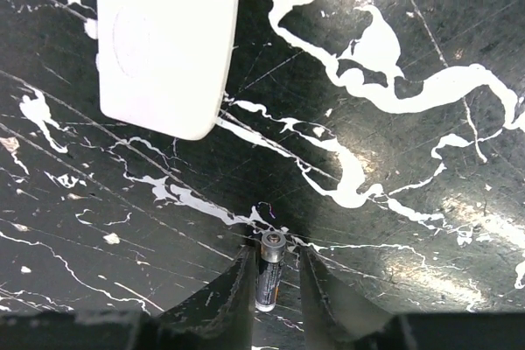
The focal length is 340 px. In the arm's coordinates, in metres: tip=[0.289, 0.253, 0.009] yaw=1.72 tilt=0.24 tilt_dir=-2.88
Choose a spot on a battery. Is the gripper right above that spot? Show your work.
Battery: pixel (273, 241)
Where the gripper would land: (279, 258)
Error right in the image ~ -0.002 m
Error up in the image ~ 0.010 m
Image right, in the arm's axes = (cos(yaw), sin(yaw)) = (cos(1.72), sin(1.72)) = (-0.149, 0.989)
Image up, in the arm's axes = (-sin(yaw), cos(yaw)) = (-0.989, -0.149)
Move = error right * image right + error up * image up = -0.002 * (-0.149, 0.989) + 0.010 * (-0.989, -0.149) = (-0.010, -0.003) m
New position = tip + move = (0.289, 0.253) + (-0.010, -0.003) = (0.279, 0.250) m
Distance to move = sqrt((-0.010)**2 + (-0.003)**2) = 0.010 m
Lined up (within 0.02 m)? 0.010 < 0.02, so yes
